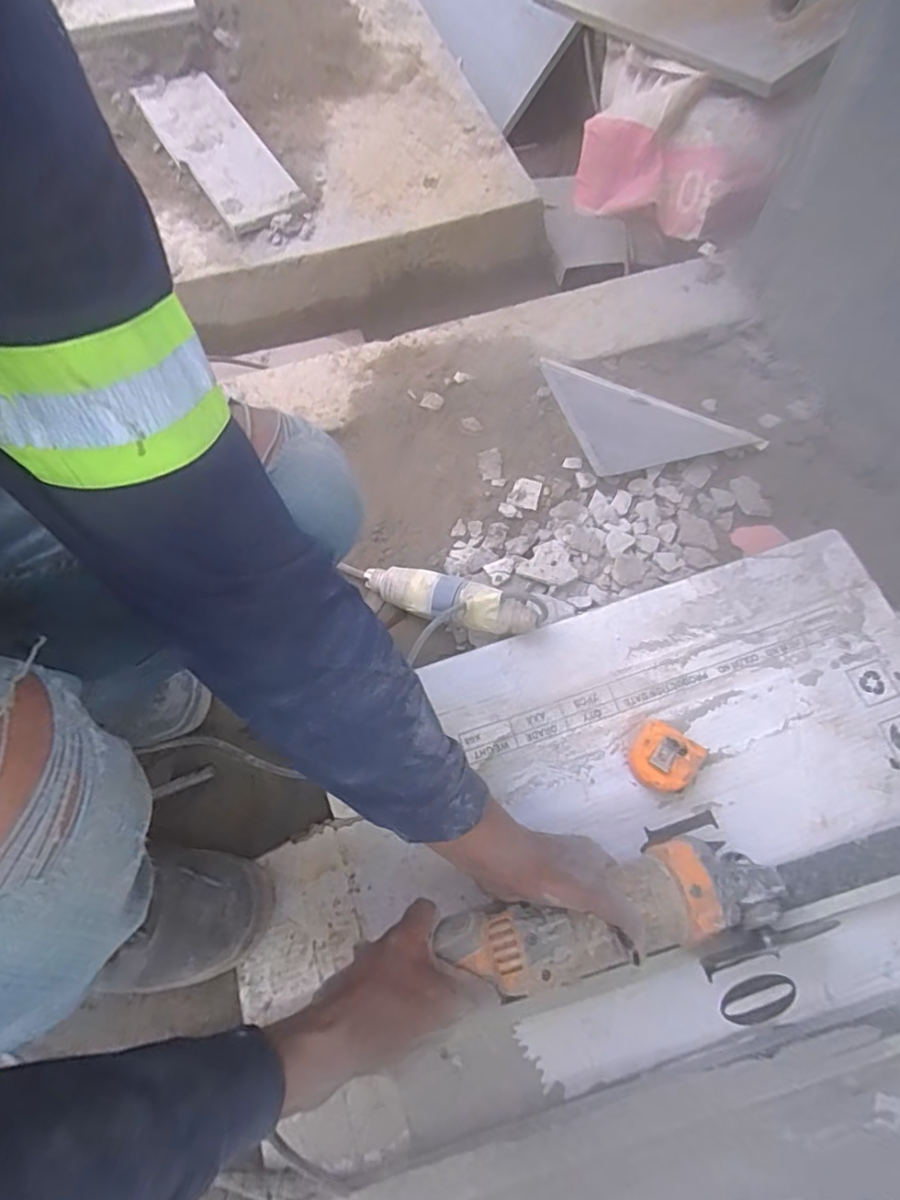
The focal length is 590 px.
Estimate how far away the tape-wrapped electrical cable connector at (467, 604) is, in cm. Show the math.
Opposite edges: (364, 573), (546, 616)
True size ~ 19.5 cm
Apparent size = sqrt((546 - 364)**2 + (616 - 573)**2) = 187 px
Distance = focal length * true size / apparent size = 590 * 19.5 / 187 = 61.5 cm
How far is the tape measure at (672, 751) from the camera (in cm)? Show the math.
Opposite edges: (631, 739), (695, 779)
True size ~ 7.0 cm
Apparent size = sqrt((695 - 631)**2 + (779 - 739)**2) = 75 px
Distance = focal length * true size / apparent size = 590 * 7.0 / 75 = 55.1 cm
